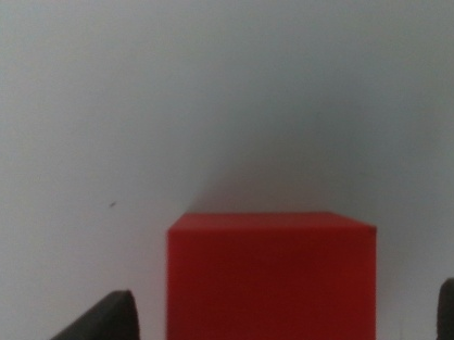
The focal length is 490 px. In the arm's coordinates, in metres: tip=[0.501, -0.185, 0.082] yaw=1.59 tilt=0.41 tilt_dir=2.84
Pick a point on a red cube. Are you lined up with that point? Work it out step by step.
Red cube: pixel (270, 299)
Where the gripper would land: (297, 315)
Offset right in the image ≈ -0.006 m
Offset up in the image ≈ 0.004 m
Image right, in the arm's axes = (cos(yaw), sin(yaw)) = (cos(1.59), sin(1.59)) = (-0.019, 1.000)
Image up, in the arm's axes = (-sin(yaw), cos(yaw)) = (-1.000, -0.019)
Move = offset right * image right + offset up * image up = -0.006 * (-0.019, 1.000) + 0.004 * (-1.000, -0.019) = (-0.004, -0.006) m
Target = tip + move = (0.501, -0.185) + (-0.004, -0.006) = (0.497, -0.191) m
Distance to move = sqrt((-0.004)^2 + (-0.006)^2) = 0.007 m
Lined up (within 0.02 m)? 0.007 < 0.02, so yes
